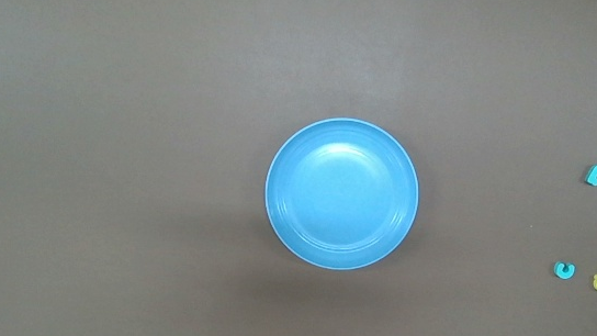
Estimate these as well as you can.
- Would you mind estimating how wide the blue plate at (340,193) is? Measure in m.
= 0.196
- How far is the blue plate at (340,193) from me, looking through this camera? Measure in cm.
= 56.7
